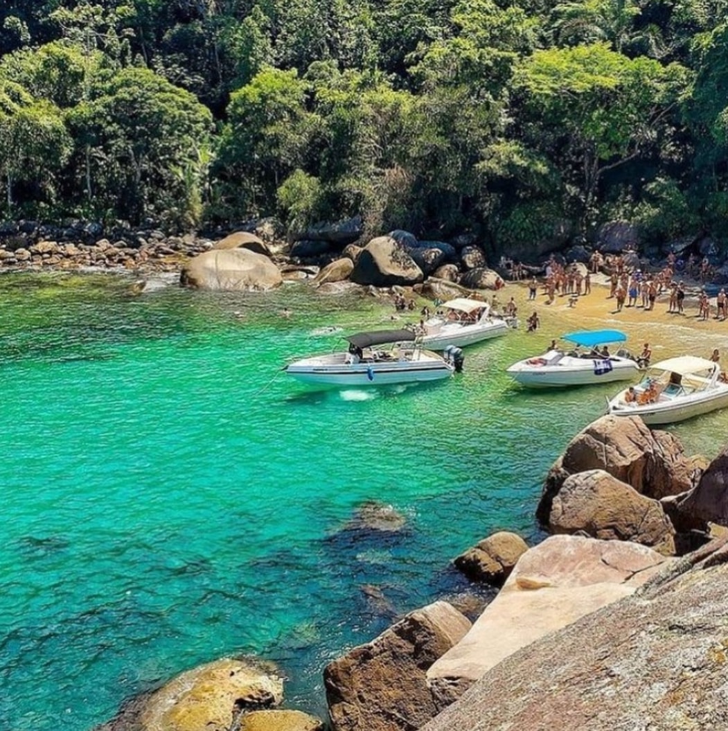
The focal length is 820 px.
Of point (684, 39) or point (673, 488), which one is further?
point (684, 39)

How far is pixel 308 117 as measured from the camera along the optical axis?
6450cm

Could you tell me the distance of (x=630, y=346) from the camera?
123ft

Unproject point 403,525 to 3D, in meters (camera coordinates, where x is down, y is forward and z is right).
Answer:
(4.37, 22.33, 1.08)

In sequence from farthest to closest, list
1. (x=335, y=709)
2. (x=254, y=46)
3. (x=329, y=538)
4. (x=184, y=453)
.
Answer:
(x=254, y=46) → (x=184, y=453) → (x=329, y=538) → (x=335, y=709)

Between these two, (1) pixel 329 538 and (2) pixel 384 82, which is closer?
(1) pixel 329 538

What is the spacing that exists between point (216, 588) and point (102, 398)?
15.7m

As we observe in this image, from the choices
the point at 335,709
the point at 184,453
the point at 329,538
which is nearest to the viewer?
the point at 335,709

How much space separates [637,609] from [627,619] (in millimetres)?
274

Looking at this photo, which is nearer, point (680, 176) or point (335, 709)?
point (335, 709)

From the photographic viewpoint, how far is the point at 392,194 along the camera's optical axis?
186 ft

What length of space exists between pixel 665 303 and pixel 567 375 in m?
14.6

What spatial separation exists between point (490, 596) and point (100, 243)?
53.8 meters

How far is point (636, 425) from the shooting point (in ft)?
78.6

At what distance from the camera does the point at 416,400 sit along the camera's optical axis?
3253 centimetres

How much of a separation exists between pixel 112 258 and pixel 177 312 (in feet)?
58.7

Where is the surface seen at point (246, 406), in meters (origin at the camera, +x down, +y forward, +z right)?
(1.59, 31.83, -4.56)

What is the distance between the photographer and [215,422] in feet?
98.6

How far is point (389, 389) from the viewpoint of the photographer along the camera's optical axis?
33.8 meters

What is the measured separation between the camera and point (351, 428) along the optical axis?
2984cm

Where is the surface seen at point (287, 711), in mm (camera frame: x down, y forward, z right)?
(6272, 14828, -1395)

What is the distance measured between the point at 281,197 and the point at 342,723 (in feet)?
171

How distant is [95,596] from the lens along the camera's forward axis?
19.2 metres
